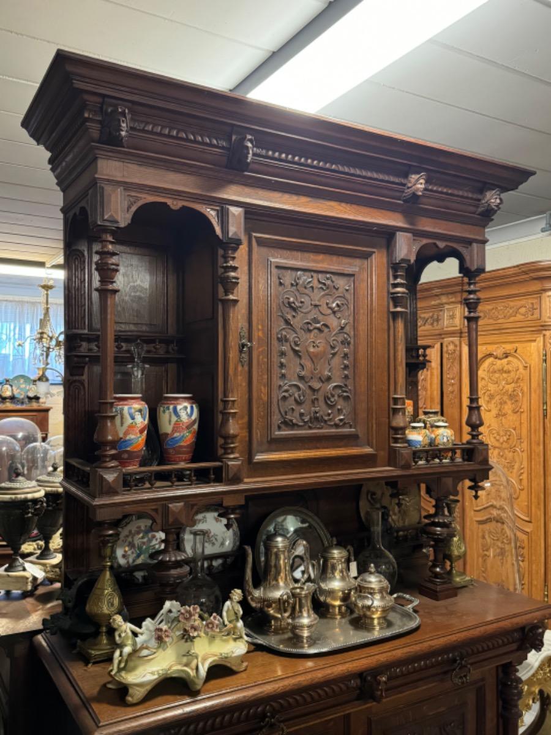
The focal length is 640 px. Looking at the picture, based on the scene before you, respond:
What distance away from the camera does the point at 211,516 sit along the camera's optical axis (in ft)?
6.78

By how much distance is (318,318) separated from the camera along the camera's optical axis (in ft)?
6.53

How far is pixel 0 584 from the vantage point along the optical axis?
2074 millimetres

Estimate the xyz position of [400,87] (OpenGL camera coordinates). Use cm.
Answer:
(44, 98, -225)

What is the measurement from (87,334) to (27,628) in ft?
2.84

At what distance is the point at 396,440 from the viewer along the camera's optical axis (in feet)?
6.85

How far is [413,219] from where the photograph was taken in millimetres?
2164

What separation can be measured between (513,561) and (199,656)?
6.05 ft

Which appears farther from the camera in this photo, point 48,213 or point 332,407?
point 48,213

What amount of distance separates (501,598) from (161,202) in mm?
1728

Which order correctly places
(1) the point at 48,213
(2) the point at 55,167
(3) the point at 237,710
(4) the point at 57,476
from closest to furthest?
(3) the point at 237,710 → (2) the point at 55,167 → (4) the point at 57,476 → (1) the point at 48,213

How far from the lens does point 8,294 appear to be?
844 cm

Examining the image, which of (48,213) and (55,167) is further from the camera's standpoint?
(48,213)

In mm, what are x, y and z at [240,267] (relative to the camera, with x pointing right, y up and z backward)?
(-98, 283, -1832)

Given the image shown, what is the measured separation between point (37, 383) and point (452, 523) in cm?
423

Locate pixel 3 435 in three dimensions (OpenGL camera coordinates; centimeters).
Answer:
(-150, -37, -355)

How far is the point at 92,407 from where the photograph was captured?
195 cm

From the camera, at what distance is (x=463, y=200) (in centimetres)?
225

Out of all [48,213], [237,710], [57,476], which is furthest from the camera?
[48,213]

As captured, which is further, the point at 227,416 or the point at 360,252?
the point at 360,252

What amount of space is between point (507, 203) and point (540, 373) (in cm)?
99

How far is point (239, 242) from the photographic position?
1.80m

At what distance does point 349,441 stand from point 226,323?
0.58m
